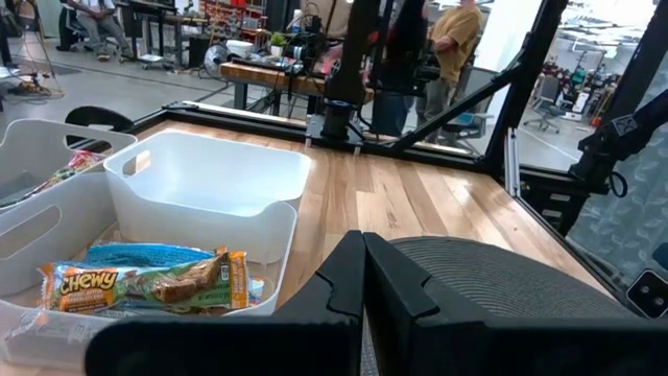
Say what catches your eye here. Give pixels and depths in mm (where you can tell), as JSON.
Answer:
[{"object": "orange-brown granola bar", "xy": [146, 287], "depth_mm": 230}, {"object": "clear bin", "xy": [63, 226]}]

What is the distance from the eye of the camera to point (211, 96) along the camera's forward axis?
3487 mm

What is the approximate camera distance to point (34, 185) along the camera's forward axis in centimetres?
40.8

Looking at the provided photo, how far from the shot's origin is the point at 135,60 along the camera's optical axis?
4145 mm

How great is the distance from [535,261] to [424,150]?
0.419 metres

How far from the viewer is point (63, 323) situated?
0.215 m

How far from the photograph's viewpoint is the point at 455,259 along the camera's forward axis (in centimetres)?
42.8

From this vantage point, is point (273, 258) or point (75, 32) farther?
point (75, 32)

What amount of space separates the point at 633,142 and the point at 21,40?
4623mm

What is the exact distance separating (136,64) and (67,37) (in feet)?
2.415

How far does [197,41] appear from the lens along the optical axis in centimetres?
389.1

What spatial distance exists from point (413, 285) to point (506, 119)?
77.8cm

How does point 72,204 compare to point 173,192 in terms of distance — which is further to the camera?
point 173,192

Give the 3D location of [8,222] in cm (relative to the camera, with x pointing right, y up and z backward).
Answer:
(-23.3, -2.3, -23.8)

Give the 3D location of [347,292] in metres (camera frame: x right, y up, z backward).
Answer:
(0.002, -0.020, -0.065)

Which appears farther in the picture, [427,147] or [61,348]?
[427,147]

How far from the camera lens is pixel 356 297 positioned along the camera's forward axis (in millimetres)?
64

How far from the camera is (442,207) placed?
57.1 cm
